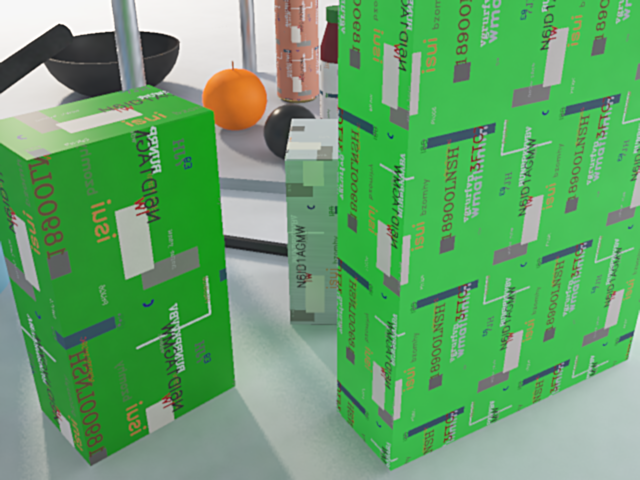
What depth would a depth sensor at the camera report for the box at [117, 262]? [inches]
14.4 inches
distance from camera to the bowl at [105, 51]? [inches]
41.8 inches
At what distance from the camera does the point at [434, 294] appear? [inches]
14.0 inches
In terms of distance from the camera, does the point at [443, 381] exceed the point at [331, 328]?
No
Report the depth value at the point at [504, 13]. [inches]
12.0 inches
Say whether the point at [260, 58] sits closer to the lens than the point at [597, 31] does.
No
Estimate the distance between the camera and the point at [299, 294]. [inches]
19.9 inches
Estimate the true distance between the box at [117, 262] and the bowl at [105, 51]. [inches]
30.7 inches
